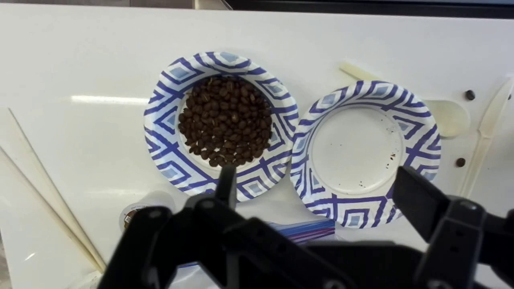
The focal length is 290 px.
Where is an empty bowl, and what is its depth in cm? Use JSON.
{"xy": [357, 152], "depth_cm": 32.3}
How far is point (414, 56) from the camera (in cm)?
29.6
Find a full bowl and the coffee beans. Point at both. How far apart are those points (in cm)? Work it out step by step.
Full bowl: pixel (160, 124), depth ≈ 28.9 cm
Coffee beans: pixel (227, 121), depth ≈ 30.3 cm
Offset across the image ≈ 6.4 cm
Depth offset = 30.3 - 28.9 = 1.4 cm
Straight-line distance = sqrt(offset across the image^2 + depth offset^2) = sqrt(6.4^2 + 1.4^2) = 6.6 cm
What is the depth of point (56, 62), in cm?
30.2
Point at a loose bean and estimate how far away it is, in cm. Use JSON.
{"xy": [460, 162], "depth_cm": 32.1}
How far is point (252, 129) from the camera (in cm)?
30.7
